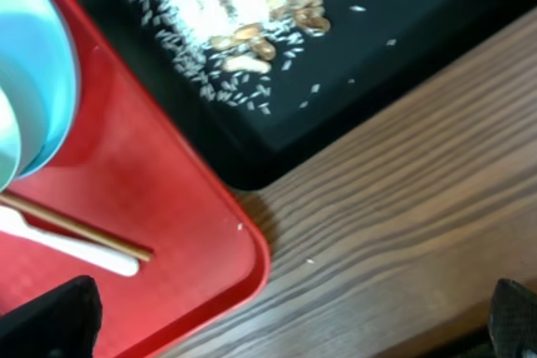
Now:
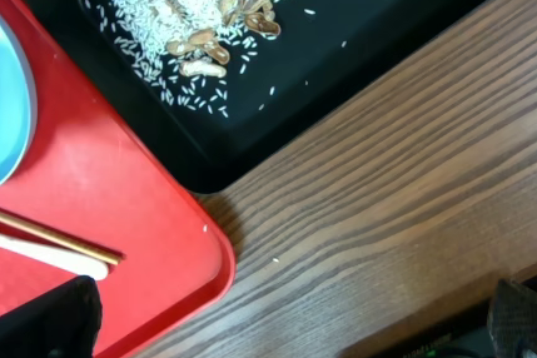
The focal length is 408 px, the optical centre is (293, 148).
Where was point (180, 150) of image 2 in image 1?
[220, 146]
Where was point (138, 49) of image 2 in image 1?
[181, 43]
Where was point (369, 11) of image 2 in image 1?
[420, 9]
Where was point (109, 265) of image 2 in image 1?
[140, 262]
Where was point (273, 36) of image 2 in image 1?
[321, 33]
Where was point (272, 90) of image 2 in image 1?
[316, 88]
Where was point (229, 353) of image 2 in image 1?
[257, 355]
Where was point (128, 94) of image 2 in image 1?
[169, 88]
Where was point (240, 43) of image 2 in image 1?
[286, 38]
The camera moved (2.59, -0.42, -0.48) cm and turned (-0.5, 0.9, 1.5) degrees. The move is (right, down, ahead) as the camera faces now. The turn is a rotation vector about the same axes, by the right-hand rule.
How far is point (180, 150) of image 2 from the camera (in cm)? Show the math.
Same point in image 1: (220, 146)
Lens distortion: small
Without the rotation = (220, 146) rotated by (0.5, -0.9, -1.5) degrees = (213, 144)
Disparity in x = 213 - 180 = 33 px
Pixels from centre = 213 - 293 = -80 px
Depth = (focal length · move right - pixels from centre · move ahead) / disparity = (408 · 2.59 - (-80) · (-0.48)) / 33 = (1056.72 - 38.4) / 33 = 1018.32 / 33 = 30.9 cm
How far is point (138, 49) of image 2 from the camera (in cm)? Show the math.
Same point in image 1: (181, 43)
Lens distortion: small
Without the rotation = (181, 43) rotated by (0.5, -0.9, -1.5) degrees = (171, 42)
Disparity in x = 171 - 138 = 33 px
Pixels from centre = 171 - 293 = -122 px
Depth = (focal length · move right - pixels from centre · move ahead) / disparity = (408 · 2.59 - (-122) · (-0.48)) / 33 = (1056.72 - 58.56) / 33 = 998.16 / 33 = 30.2 cm
